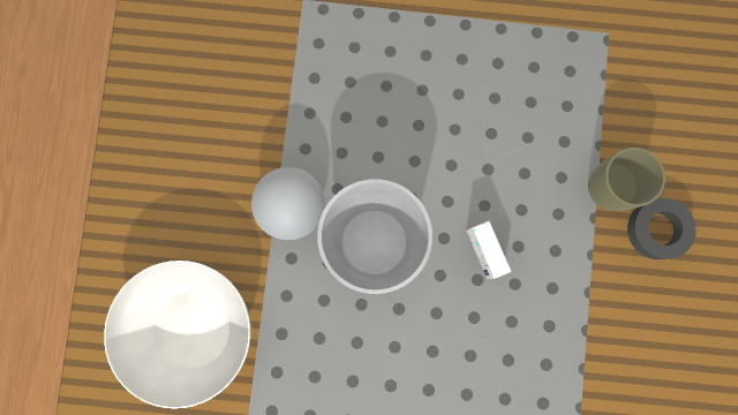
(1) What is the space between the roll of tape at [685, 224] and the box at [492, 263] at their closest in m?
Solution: 0.126 meters
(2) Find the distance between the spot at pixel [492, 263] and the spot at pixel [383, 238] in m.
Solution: 0.107 meters
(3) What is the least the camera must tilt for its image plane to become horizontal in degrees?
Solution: 7°
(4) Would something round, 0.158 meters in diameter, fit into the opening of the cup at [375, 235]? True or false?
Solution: false
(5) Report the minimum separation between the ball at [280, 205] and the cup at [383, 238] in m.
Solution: 0.011 meters
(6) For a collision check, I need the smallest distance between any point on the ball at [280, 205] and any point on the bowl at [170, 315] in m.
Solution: 0.053 meters
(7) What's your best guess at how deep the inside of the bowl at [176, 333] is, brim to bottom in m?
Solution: 0.049 meters
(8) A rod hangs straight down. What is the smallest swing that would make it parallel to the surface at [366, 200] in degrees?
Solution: 10°
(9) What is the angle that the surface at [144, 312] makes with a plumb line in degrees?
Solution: 42°
